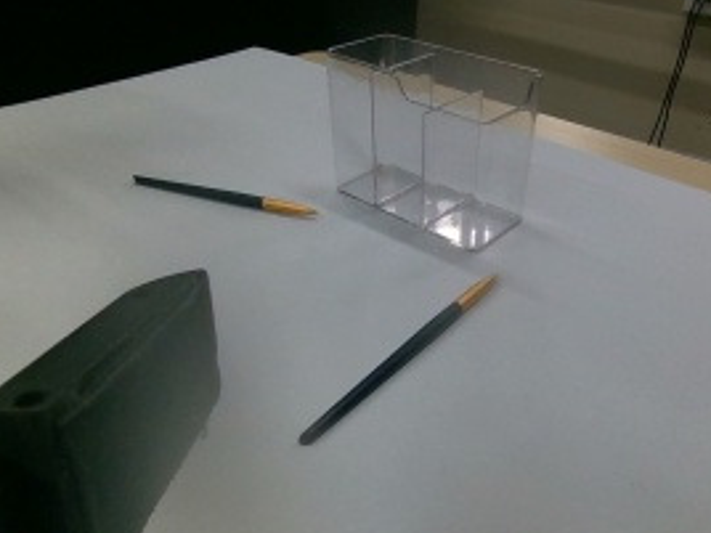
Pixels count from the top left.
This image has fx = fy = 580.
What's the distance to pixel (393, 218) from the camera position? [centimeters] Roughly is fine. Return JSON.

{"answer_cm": 38}

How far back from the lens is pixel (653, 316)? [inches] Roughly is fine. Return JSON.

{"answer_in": 11}

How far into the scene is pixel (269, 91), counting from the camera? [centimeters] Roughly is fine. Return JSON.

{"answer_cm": 59}

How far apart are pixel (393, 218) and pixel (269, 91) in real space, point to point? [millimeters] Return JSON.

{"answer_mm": 278}

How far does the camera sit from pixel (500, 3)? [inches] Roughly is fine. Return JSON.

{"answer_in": 62}

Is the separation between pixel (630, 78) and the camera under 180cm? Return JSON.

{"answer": true}

